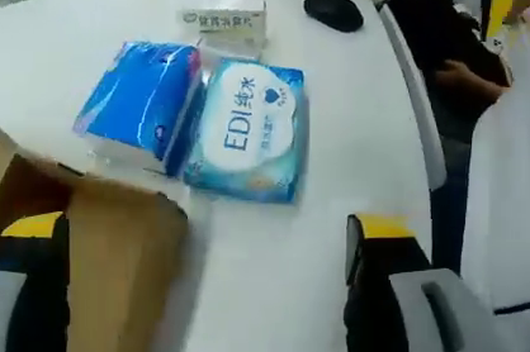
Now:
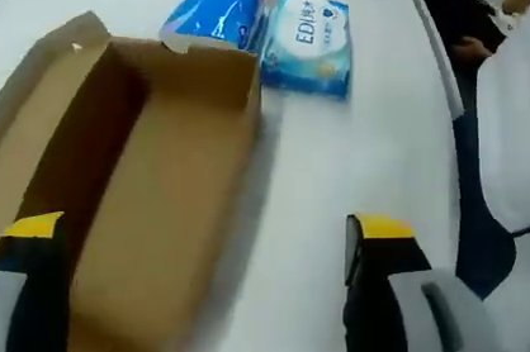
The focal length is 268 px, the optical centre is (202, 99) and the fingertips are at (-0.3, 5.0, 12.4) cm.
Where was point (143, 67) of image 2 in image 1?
[53, 177]
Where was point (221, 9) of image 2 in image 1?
[140, 98]
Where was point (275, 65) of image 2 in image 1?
[199, 175]
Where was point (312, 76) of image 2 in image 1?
[246, 188]
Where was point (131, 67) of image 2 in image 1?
[43, 174]
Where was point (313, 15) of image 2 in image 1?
[251, 103]
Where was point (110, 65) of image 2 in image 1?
[22, 174]
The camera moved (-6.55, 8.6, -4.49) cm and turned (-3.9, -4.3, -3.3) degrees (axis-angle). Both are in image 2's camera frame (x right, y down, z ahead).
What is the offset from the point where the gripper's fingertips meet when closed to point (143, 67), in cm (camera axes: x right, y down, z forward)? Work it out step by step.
Same point in image 1: (53, 177)
Lens distortion: too large to triangulate
Depth by eye ~ 28.3 cm
Right of the camera ~ -6.4 cm
Down from the camera ~ -3.5 cm
Offset = (right, down, depth) - fingertips = (-6.4, -3.5, 28.3) - (-0.3, 5.0, 12.4) = (-6.1, -8.5, 15.9) cm
Is that point where the fingertips would close? no
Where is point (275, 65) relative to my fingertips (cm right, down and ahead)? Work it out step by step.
Same point in image 1: (199, 175)
Lens distortion: small
With the camera's turn undone = (199, 175) rotated by (3.9, 4.3, 3.3) degrees = (215, 156)
Shift in y = 156 - 65 = 91 px
Pixels from centre = 156 - 99 = 57 px
Depth = (focal length * move down - pixels from centre * move ahead) / shift = (268 * 8.6 - 57 * (-4.49)) / 91 = (2304.8 - (-255.93)) / 91 = 2560.73 / 91 = 28.1 cm
Right of the camera ~ 7.9 cm
Down from the camera ~ -3.7 cm
Offset = (right, down, depth) - fingertips = (7.9, -3.7, 28.1) - (-0.3, 5.0, 12.4) = (8.2, -8.7, 15.7) cm
Is that point where the fingertips would close? no
